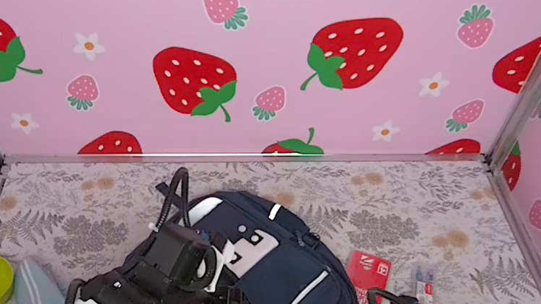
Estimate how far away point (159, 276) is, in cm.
61.6
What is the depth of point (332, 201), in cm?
116.6
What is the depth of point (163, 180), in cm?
120.7
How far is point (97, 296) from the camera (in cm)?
57.1
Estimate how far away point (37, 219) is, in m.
1.136
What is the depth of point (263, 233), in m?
1.017
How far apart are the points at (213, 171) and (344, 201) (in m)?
0.304
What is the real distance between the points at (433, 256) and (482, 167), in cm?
31.9
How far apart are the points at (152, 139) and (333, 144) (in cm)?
43.4
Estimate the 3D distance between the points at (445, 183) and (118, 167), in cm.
75.3
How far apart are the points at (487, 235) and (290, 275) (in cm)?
47.0
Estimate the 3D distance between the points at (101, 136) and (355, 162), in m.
0.604
